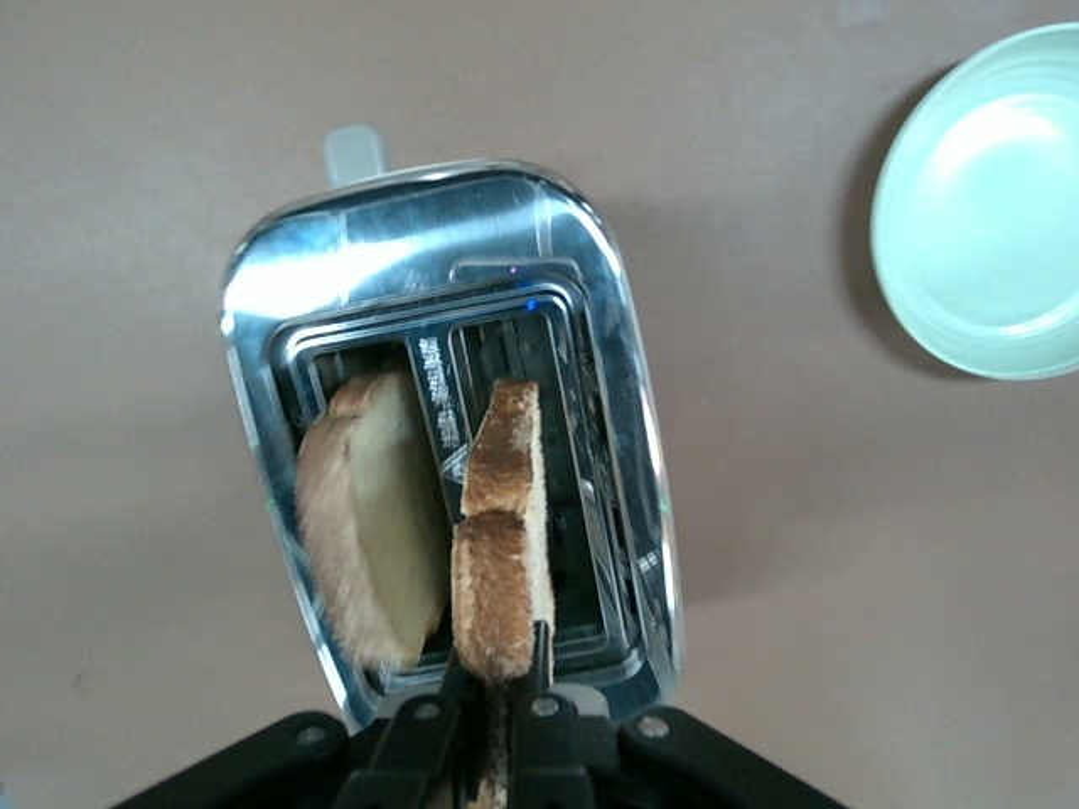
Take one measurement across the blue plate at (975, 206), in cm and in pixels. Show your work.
Actual size ~ 18.3 cm
Edge pixels: (975, 56), (975, 373)
Apparent size = 373 - 56 = 317 px
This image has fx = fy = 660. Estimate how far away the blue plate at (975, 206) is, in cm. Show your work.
Distance from the camera = focal length * actual size / apparent size = 660 * 18.3 / 317 = 38.1 cm
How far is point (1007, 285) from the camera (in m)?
0.407
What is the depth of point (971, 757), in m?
0.502
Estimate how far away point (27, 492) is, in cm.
43.7
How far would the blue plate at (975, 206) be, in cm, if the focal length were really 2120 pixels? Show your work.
Distance from the camera = focal length * actual size / apparent size = 2120 * 18.3 / 317 = 122.4 cm
